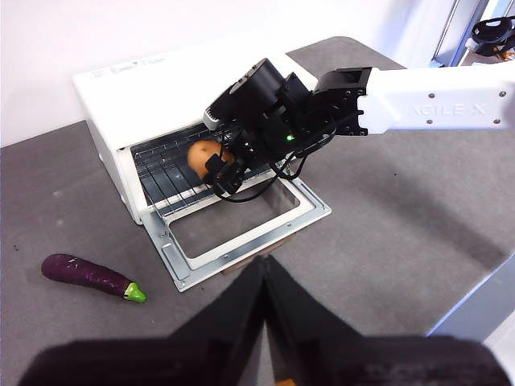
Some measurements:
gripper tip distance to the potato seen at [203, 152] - 437 mm
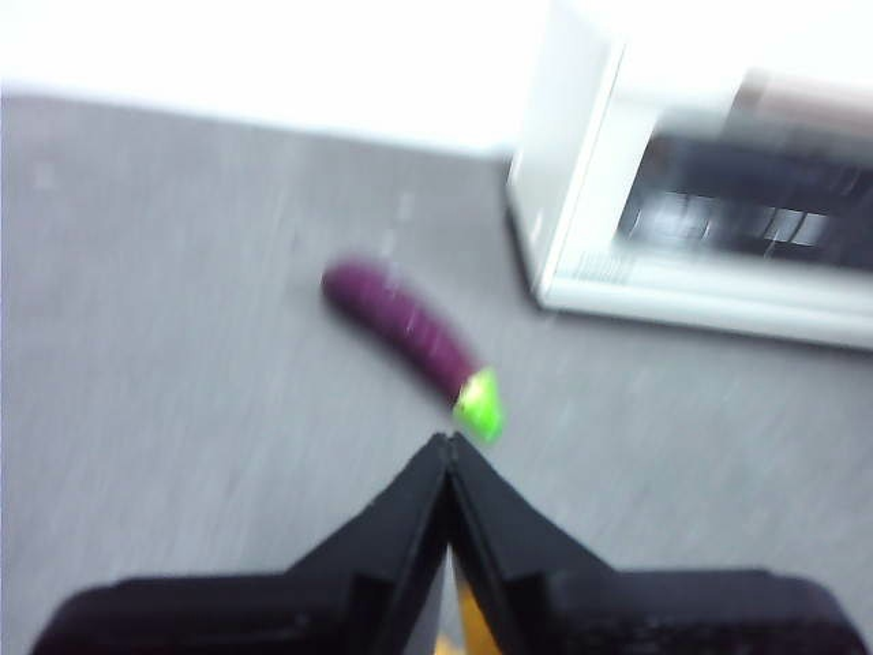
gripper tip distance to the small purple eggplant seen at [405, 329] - 257 mm
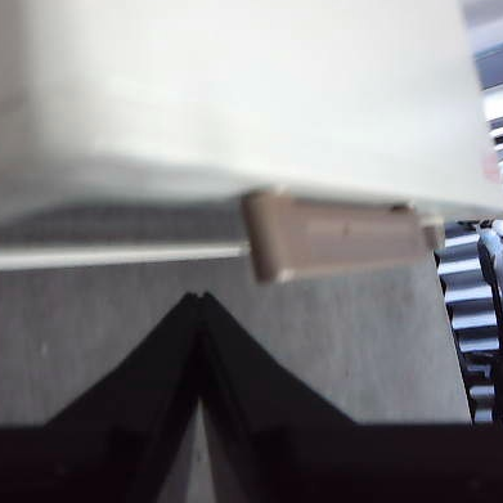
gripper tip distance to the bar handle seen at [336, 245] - 84 mm
